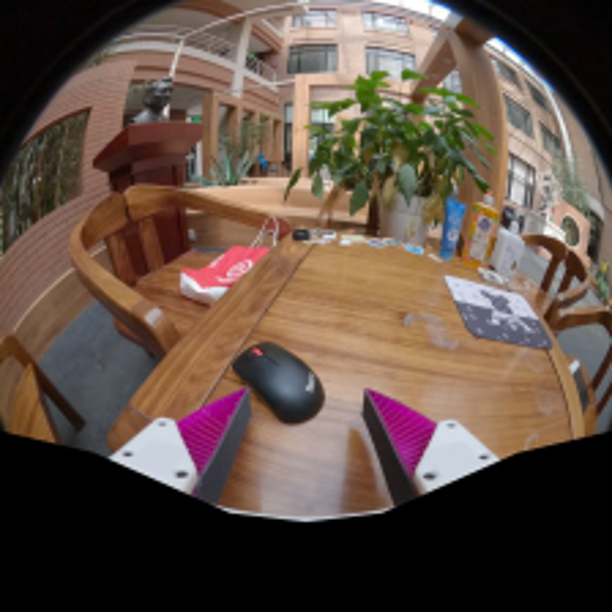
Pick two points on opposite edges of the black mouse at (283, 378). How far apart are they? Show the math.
True span ≈ 4.9 cm
Edge pixels: (263, 398), (301, 362)
Span in pixels = √((301 − 263)² + (398 − 362)²) = 52 px
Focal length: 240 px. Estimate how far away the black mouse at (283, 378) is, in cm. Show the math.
Distance from the camera = focal length × true span / span in pixels = 240 × 4.9 / 52 = 22.6 cm
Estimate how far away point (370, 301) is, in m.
0.363
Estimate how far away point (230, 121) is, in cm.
446.5
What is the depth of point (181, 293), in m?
0.680
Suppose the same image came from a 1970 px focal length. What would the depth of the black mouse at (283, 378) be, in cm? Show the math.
Distance from the camera = focal length × true span / span in pixels = 1970 × 4.9 / 52 = 185.6 cm
